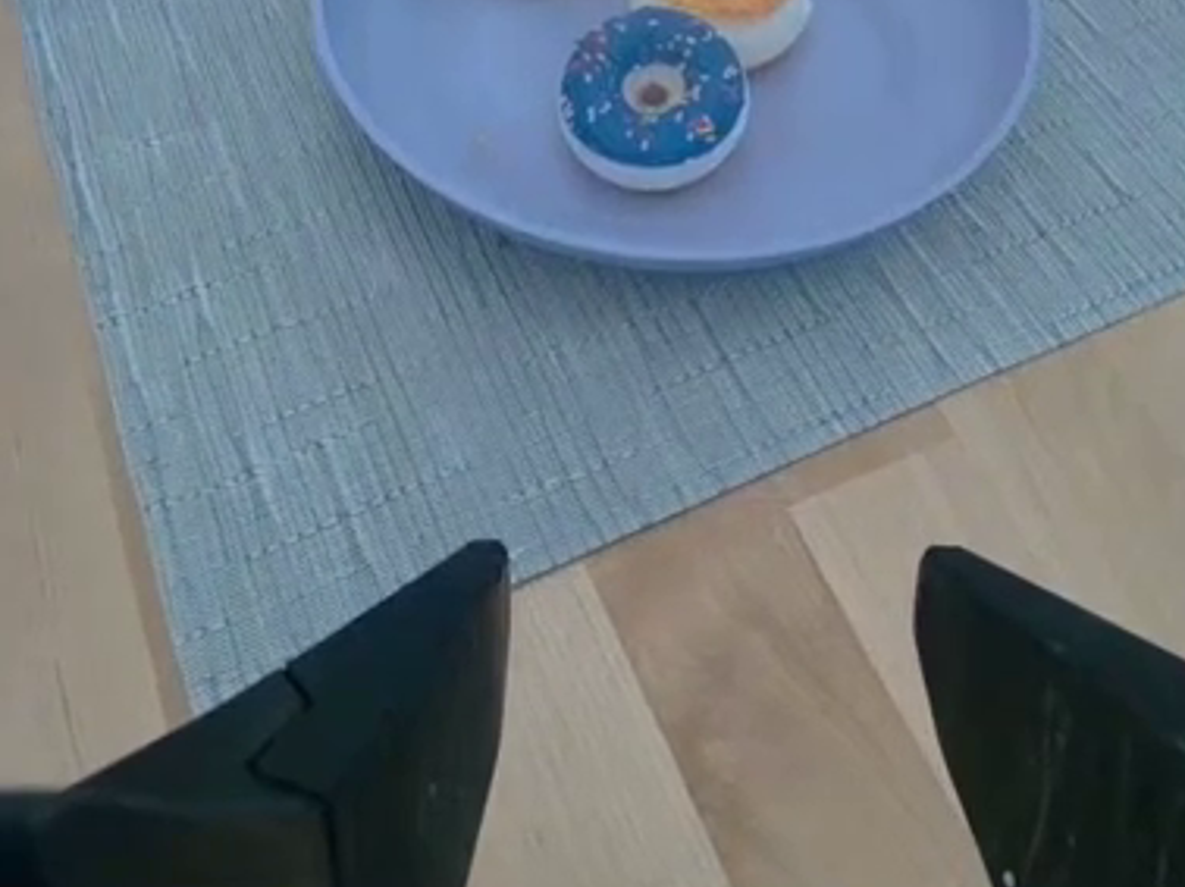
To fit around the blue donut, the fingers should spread 4.7 centimetres.
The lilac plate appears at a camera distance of 28.9 centimetres.
